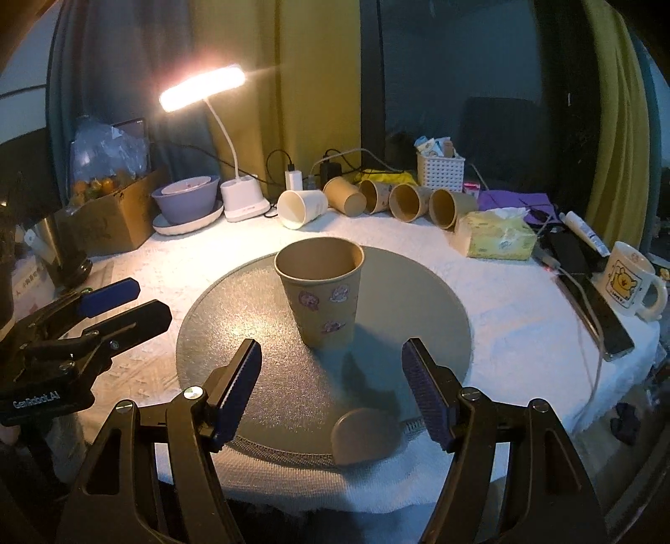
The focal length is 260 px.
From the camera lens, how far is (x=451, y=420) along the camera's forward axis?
0.07 m

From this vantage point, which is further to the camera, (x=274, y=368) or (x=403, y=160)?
(x=403, y=160)

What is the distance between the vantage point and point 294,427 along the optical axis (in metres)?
0.17

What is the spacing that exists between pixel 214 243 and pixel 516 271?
50.6 centimetres

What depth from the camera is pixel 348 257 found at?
0.737 ft

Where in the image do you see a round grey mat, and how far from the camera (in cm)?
(259, 330), 25.4 cm

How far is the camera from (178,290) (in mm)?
319

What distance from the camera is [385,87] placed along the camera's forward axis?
0.52 metres

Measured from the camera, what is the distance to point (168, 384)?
0.19 m

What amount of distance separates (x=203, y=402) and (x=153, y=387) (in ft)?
0.62

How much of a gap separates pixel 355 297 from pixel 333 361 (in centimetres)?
6.2

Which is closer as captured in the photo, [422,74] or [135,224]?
[135,224]

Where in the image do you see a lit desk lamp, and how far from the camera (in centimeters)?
(238,200), 54.0 centimeters

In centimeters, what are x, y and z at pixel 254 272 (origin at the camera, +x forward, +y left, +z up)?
(34.7, 10.7, 0.4)

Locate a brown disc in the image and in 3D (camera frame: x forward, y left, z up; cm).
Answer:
[364, 435], at (15.0, -2.2, -10.9)

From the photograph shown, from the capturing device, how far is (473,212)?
378mm

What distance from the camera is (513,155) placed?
2.302ft

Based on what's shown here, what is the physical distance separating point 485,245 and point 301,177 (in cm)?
38.9

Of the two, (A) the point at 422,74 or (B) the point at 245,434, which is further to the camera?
(A) the point at 422,74

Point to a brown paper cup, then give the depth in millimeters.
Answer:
(321, 293), 182 millimeters

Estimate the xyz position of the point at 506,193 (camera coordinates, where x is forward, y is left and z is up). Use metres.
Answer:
(0.491, -0.415, 0.194)

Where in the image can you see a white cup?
(300, 207)
